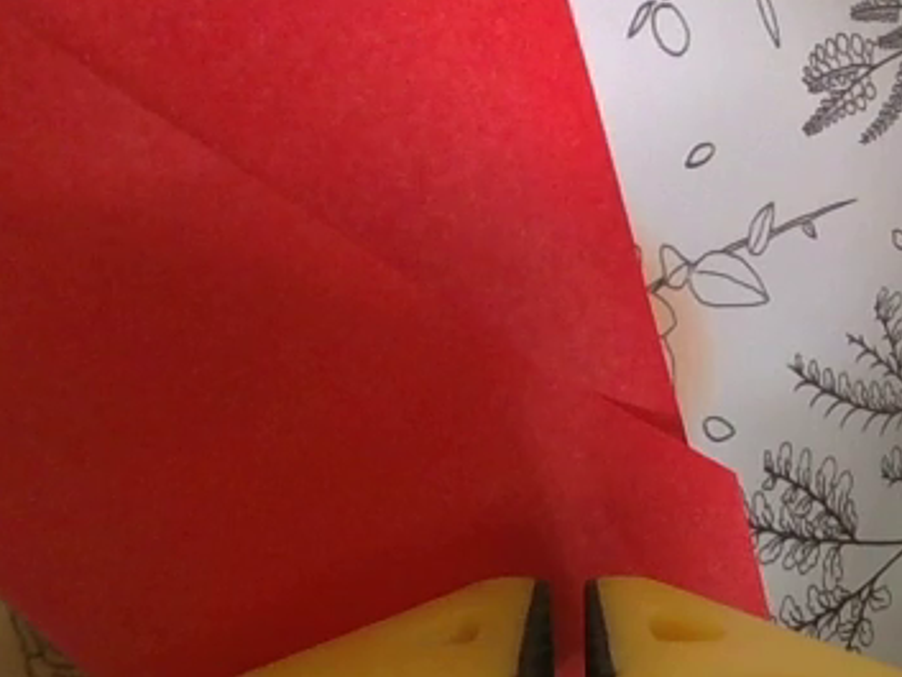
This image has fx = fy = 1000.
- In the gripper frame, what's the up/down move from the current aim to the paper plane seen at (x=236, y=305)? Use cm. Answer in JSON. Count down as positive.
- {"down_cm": -3.5}
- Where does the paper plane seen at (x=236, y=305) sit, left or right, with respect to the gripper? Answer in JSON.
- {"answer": "left"}
